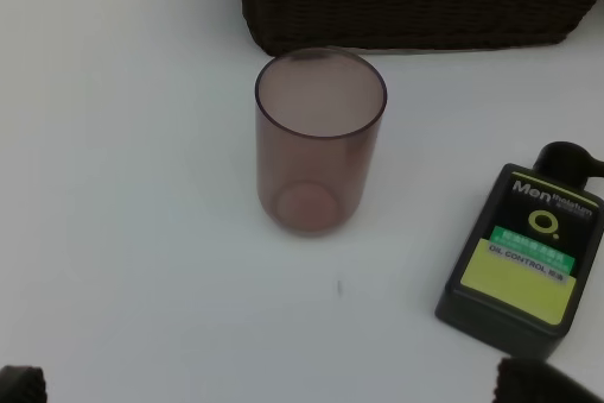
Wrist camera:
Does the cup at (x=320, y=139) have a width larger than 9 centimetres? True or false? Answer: false
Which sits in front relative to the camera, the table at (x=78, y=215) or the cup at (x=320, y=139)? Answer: cup
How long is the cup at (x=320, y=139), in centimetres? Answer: 11.3
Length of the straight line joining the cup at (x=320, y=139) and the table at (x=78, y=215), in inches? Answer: 7.0
